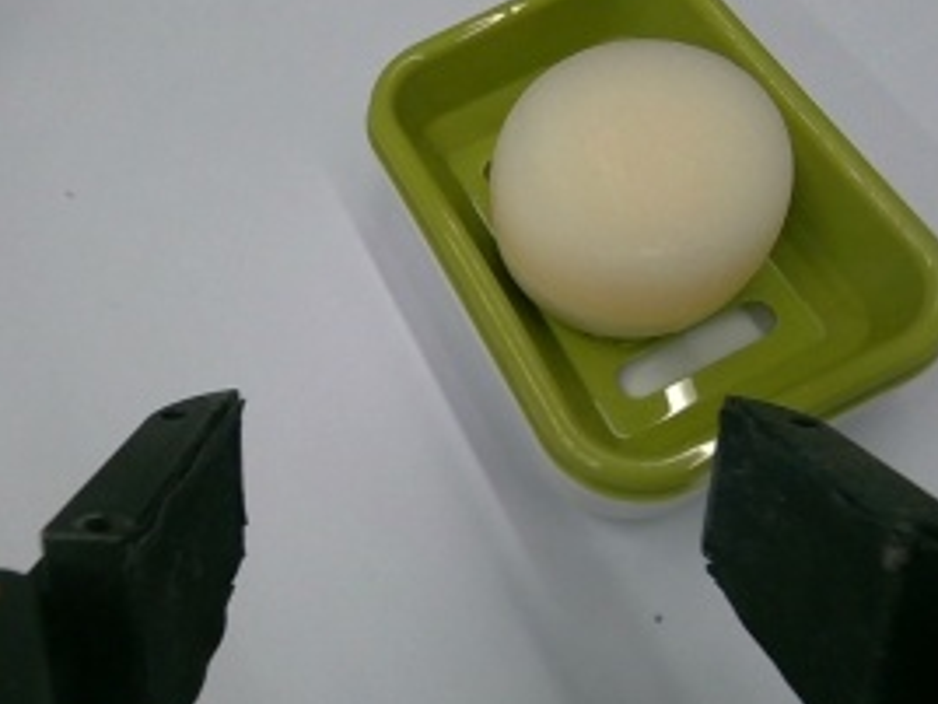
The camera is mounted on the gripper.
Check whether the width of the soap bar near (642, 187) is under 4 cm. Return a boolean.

False

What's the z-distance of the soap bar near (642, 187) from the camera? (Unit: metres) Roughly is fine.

About 0.16 m

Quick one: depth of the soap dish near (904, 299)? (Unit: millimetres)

About 164 mm

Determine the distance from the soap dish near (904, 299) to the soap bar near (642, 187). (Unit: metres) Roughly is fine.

About 0.06 m

